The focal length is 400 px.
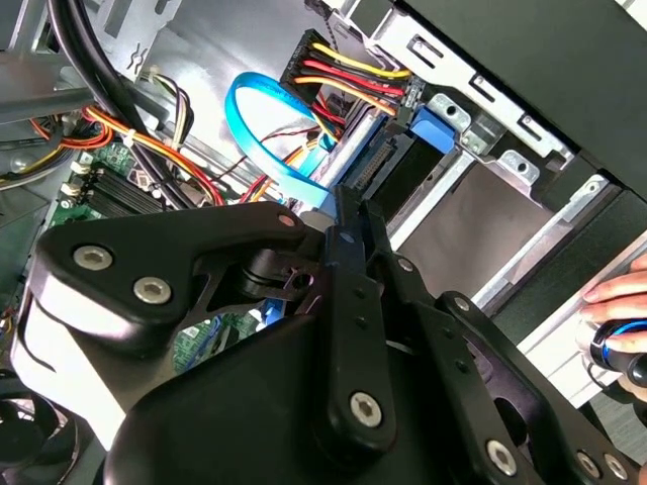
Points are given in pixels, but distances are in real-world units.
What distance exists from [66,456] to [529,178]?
14.51 inches

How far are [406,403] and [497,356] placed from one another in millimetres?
35

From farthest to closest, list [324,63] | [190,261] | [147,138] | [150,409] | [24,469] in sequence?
[24,469] → [147,138] → [324,63] → [190,261] → [150,409]

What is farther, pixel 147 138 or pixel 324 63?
pixel 147 138

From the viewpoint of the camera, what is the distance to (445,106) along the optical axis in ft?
0.472

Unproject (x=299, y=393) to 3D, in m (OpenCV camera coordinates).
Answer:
(-0.004, 0.027, 0.070)

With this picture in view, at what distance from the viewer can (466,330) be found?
10.7 cm

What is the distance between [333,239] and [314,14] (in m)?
0.217

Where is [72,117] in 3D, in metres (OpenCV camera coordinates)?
(-0.171, -0.084, 0.270)

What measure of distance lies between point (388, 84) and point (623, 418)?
1.820 meters

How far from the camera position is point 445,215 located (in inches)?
11.29

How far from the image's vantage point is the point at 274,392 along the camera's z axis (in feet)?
0.223

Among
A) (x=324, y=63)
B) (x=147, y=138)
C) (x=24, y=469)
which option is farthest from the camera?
(x=24, y=469)

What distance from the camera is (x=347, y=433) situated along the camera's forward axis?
0.059 m

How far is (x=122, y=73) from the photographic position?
235 millimetres

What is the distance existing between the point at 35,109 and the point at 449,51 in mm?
217

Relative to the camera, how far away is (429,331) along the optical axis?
0.090 m

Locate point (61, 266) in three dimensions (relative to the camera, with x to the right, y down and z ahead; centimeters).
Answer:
(-4.4, 0.4, 6.6)

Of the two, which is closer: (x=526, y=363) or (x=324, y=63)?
(x=526, y=363)

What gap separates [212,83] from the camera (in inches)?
11.48

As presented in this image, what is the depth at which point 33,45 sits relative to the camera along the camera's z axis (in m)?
0.191

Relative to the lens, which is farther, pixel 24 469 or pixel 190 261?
pixel 24 469

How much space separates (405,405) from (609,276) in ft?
1.168
